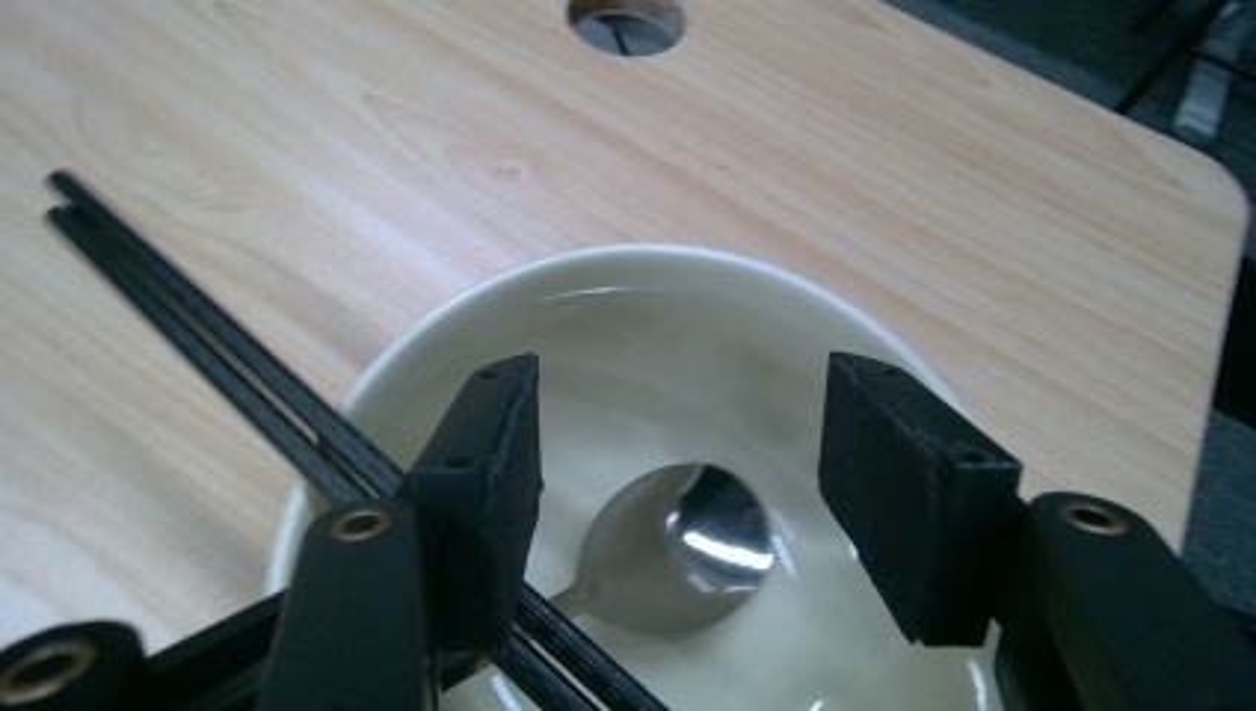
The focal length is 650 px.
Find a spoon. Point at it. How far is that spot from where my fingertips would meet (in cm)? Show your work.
Where the fingertips would meet: pixel (678, 392), depth ~ 11.2 cm
Spoon: pixel (676, 555), depth ~ 14.1 cm
Forward = object depth - fingertip depth = 14.1 - 11.2 = 2.9 cm
Right of the fingertips ~ 0.2 cm
Down from the fingertips ~ 3.7 cm
Distance = sqrt(forward**2 + right**2 + down**2) = sqrt(2.9**2 + 0.2**2 + 3.7**2) = 4.7 cm
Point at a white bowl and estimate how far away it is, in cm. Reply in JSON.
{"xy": [682, 336], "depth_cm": 14.2}
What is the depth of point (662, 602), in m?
0.140
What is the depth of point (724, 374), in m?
0.147
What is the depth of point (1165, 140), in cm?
26.7
